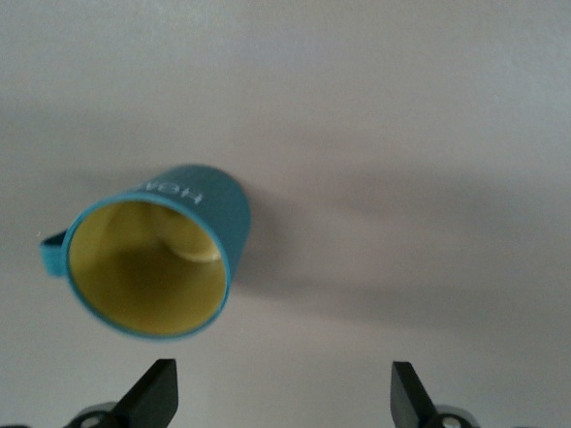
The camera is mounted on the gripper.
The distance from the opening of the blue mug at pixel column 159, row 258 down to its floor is 8.5 cm.
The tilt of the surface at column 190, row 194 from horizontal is 85°.
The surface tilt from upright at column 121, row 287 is 12°.
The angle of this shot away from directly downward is 18°.
